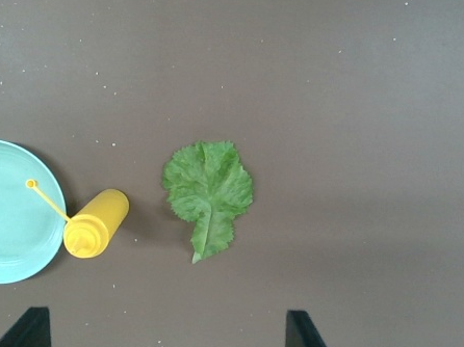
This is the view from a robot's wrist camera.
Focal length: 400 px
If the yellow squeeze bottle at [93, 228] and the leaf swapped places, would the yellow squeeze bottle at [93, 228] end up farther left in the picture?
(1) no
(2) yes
1
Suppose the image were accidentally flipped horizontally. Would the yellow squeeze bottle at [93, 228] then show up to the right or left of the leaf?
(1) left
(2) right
2
